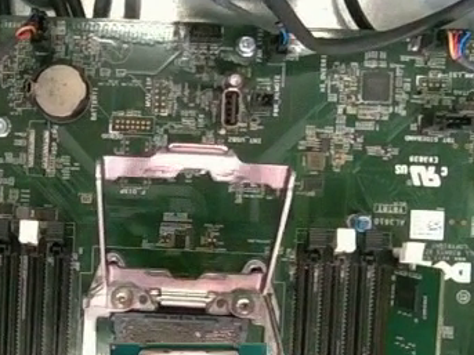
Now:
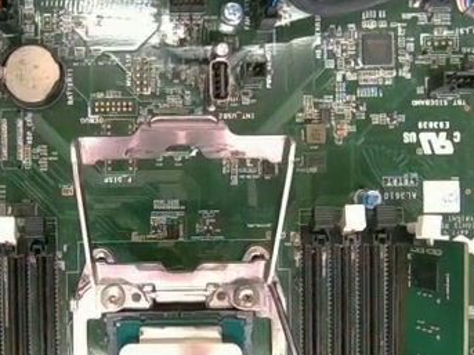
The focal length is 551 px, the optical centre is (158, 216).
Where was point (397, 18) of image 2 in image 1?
[396, 60]
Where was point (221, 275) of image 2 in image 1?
[221, 284]
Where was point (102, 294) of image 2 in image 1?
[113, 295]
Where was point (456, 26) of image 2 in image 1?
[450, 70]
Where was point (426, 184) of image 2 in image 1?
[413, 213]
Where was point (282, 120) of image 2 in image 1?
[285, 147]
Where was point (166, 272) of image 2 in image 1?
[172, 279]
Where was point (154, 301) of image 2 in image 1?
[158, 304]
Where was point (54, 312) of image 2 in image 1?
[67, 309]
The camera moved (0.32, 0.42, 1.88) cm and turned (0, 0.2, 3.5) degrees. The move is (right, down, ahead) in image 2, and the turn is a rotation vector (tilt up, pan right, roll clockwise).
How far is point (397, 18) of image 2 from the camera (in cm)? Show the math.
In image 1: (396, 60)
Lens distortion: small
Corrected for the turn = (396, 60) rotated by (0, -0.2, -3.5) degrees = (384, 46)
Disparity in y = 46 - 18 = 28 px
Pixels from centre = 46 - 216 = -170 px
Depth = (focal length * move down - pixels from centre * move ahead) / disparity = (551 * 0.42 - (-170) * 1.88) / 28 = (231.42 - (-319.6)) / 28 = 551.02 / 28 = 19.7 cm
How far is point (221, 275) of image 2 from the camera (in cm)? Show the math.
In image 1: (221, 284)
Lens distortion: small
Corrected for the turn = (221, 284) rotated by (0, -0.2, -3.5) degrees = (223, 280)
Disparity in y = 280 - 275 = 5 px, too small to triangulate
Depth by eye ~ 18.9 cm
